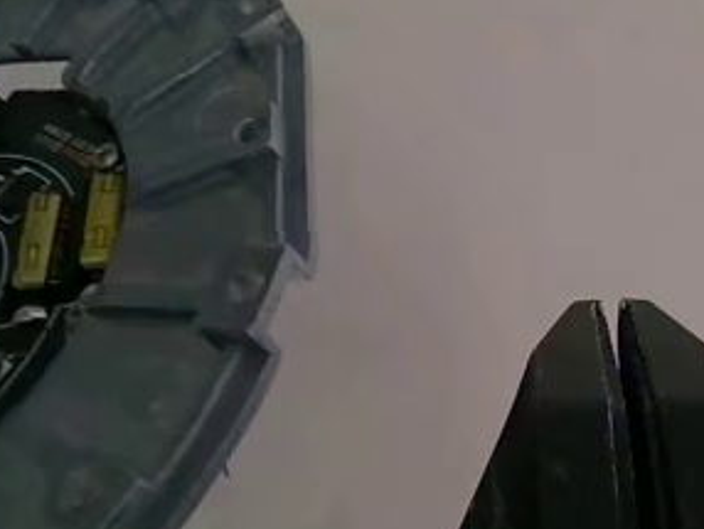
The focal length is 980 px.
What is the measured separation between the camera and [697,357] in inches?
3.31

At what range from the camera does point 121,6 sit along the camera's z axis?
12.3 centimetres

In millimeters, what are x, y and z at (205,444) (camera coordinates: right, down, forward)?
(-13, 16, 91)

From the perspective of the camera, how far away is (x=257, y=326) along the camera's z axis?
0.309ft

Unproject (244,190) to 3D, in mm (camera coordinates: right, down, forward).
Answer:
(-11, -8, 102)

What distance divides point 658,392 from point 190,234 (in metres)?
0.05

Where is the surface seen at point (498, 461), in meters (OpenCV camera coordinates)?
(0.012, 0.016, 0.078)

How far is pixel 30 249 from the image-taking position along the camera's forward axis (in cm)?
13.1

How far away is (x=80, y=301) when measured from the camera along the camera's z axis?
0.11m

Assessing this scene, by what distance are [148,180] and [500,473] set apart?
0.170 feet

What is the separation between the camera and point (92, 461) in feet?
0.30

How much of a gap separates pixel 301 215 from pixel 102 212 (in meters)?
0.03

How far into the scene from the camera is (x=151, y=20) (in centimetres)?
12.0

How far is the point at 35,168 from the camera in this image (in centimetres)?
13.2

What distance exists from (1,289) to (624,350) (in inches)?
3.18

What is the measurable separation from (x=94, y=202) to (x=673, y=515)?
0.271ft

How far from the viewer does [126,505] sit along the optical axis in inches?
3.45
